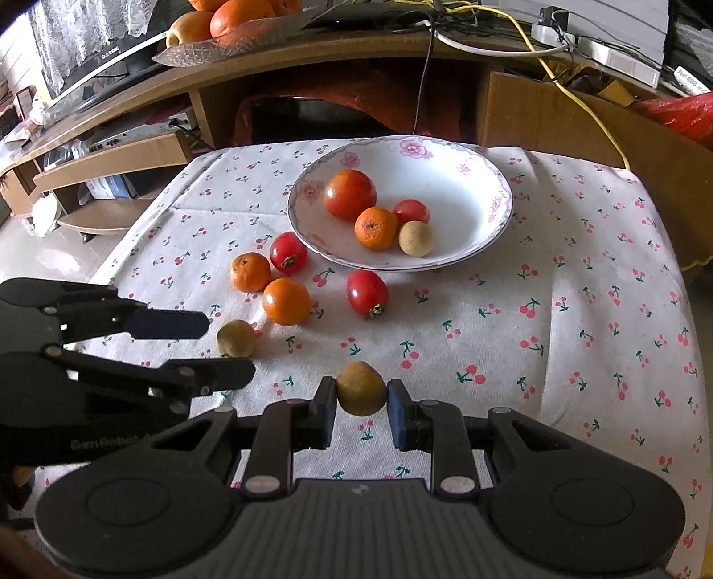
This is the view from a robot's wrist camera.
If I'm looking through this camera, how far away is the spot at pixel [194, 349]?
Maybe 232 millimetres.
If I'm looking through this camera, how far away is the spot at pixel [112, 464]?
Maybe 49 millimetres.
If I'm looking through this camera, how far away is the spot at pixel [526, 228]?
Maybe 255 millimetres.
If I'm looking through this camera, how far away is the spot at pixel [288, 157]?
Maybe 372 millimetres.
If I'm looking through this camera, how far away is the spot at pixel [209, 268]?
Maybe 279 millimetres.
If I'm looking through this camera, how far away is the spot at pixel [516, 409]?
Maybe 176 millimetres.
